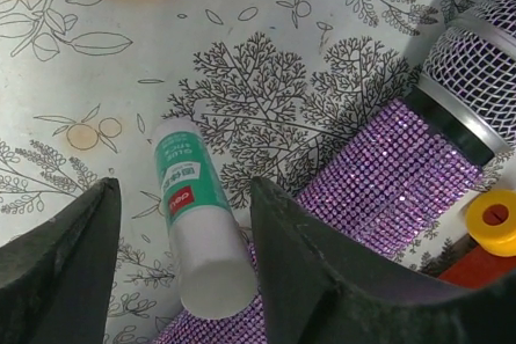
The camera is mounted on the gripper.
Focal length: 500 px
<question>please estimate depth for the pink microphone-shaped toy @ (x=515, y=72)
(in inches) Return JSON.</question>
<answer>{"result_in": 5.9}</answer>
<question>Let's figure out how wide the glue stick is. (in inches) Return JSON.</question>
<answer>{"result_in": 0.7}</answer>
<question>How far apart are the pink microphone-shaped toy @ (x=515, y=72) and the glue stick @ (x=213, y=269) in real space, point to point in inches? Return JSON.</question>
<answer>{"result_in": 4.4}</answer>
